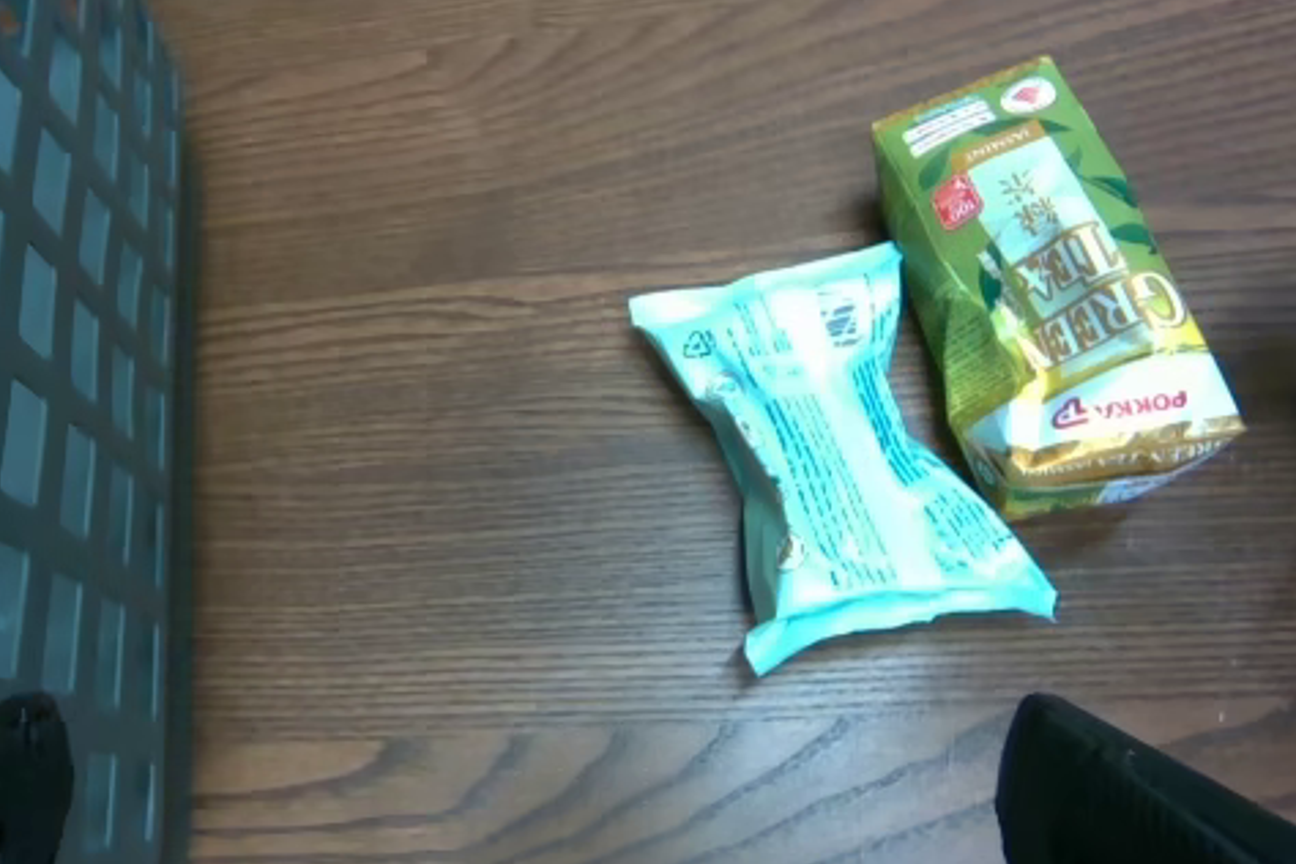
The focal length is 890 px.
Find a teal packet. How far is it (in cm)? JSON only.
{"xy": [881, 550], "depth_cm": 23.7}
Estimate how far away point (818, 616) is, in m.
0.238
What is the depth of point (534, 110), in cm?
36.4
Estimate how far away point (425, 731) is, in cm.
27.3
